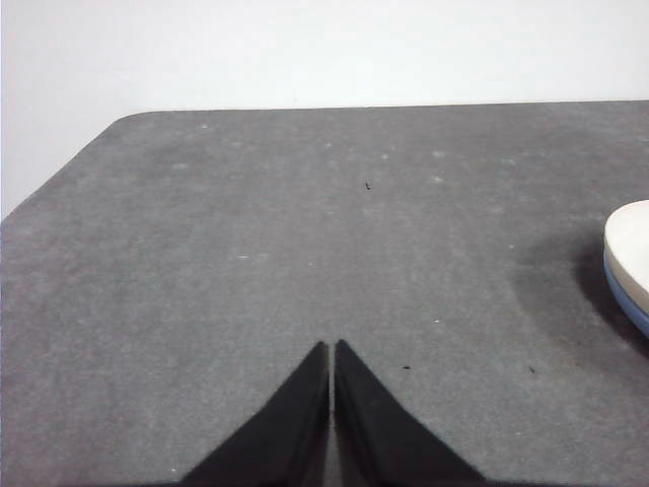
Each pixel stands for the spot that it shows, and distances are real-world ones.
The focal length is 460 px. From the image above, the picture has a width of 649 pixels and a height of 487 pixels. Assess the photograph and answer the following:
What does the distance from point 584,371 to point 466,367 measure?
6.7 cm

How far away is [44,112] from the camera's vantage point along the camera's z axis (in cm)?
67.5

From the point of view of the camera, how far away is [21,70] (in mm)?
643

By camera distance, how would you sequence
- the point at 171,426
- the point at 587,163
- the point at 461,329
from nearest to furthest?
the point at 171,426
the point at 461,329
the point at 587,163

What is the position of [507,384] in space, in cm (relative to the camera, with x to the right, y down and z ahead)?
(9.9, 7.9, 26.0)

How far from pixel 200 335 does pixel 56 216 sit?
0.232 m

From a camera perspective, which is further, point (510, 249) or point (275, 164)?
point (275, 164)

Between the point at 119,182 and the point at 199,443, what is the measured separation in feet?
1.134

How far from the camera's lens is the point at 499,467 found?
219 millimetres

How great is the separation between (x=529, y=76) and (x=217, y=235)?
21.66 inches

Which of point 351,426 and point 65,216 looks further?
point 65,216

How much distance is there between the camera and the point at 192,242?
387mm

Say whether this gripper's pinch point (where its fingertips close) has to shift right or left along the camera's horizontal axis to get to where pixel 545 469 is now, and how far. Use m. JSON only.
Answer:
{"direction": "right", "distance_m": 0.100}

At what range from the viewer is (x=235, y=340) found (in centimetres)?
29.1

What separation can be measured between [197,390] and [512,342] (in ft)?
0.626

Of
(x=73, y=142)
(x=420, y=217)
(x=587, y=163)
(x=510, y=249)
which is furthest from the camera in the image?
(x=73, y=142)

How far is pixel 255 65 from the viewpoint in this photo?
662 millimetres

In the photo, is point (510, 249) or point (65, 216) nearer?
point (510, 249)

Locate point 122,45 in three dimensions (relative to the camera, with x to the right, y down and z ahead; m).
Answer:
(-0.289, -0.274, 0.638)

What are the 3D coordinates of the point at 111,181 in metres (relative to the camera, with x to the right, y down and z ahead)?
(-0.235, -0.067, 0.492)

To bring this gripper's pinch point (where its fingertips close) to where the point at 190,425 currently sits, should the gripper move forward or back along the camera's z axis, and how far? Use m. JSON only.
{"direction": "forward", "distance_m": 0.117}

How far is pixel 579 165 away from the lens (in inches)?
20.15

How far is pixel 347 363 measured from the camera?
0.107m

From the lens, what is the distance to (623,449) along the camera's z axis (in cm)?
22.6

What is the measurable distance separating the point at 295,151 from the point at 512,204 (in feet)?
0.845

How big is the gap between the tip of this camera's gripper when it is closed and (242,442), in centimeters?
4.9

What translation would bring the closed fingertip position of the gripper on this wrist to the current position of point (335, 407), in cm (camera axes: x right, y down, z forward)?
(0.1, 5.6, 12.0)
